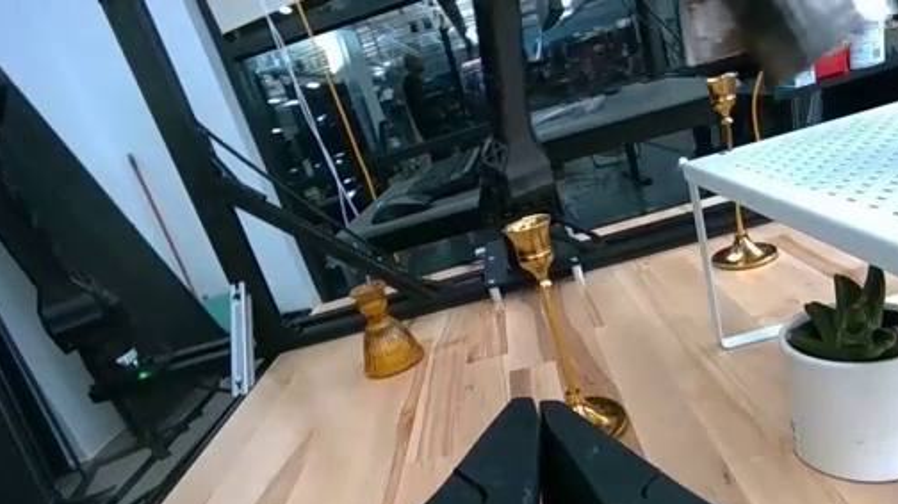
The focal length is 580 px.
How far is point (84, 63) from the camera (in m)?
2.944
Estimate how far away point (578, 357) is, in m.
0.544
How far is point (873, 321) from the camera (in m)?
0.297
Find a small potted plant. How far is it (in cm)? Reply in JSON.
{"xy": [861, 348], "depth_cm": 29.2}
